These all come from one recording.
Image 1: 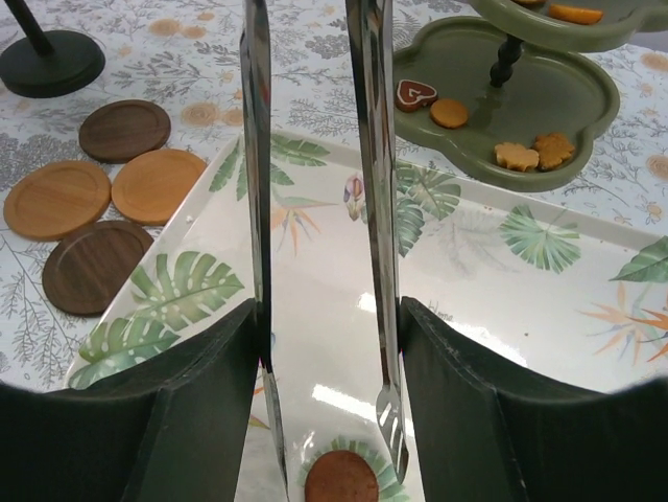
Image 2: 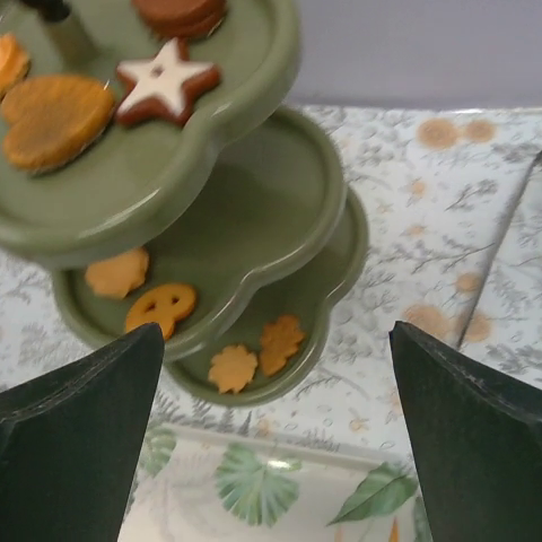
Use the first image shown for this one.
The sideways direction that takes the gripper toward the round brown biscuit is right.
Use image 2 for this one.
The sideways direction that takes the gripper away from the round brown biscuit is right.
